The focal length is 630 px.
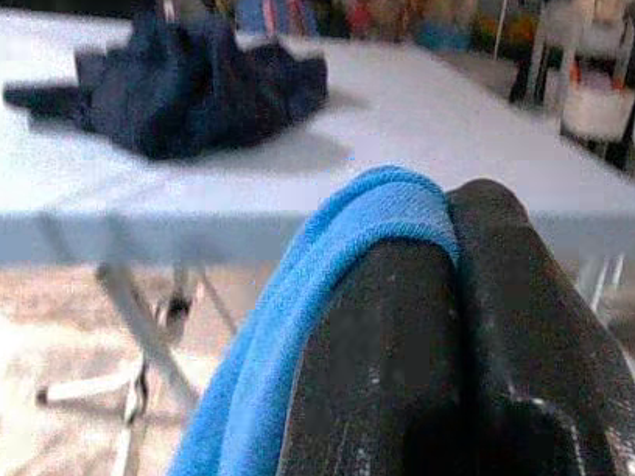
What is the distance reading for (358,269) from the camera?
0.070 meters

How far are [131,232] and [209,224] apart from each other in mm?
48

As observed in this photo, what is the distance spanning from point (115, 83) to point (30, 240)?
0.149 m

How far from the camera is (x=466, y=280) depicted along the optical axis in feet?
0.228

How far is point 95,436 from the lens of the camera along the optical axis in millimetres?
1199

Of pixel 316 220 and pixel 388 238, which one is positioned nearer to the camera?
pixel 388 238

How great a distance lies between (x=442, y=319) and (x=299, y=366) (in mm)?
15

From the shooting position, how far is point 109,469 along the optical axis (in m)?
1.141

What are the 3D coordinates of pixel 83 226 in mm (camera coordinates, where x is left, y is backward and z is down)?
(145, -410, -8)

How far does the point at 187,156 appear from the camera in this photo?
49.6cm

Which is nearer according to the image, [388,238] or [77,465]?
[388,238]

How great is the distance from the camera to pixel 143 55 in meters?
0.489

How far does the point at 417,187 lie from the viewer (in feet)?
0.294

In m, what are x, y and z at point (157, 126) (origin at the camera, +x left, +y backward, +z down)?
(0.118, -0.475, -0.083)

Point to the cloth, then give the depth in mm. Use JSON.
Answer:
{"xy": [302, 324], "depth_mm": 71}

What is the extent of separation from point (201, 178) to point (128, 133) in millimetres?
74

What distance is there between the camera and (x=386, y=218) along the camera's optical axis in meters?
0.075
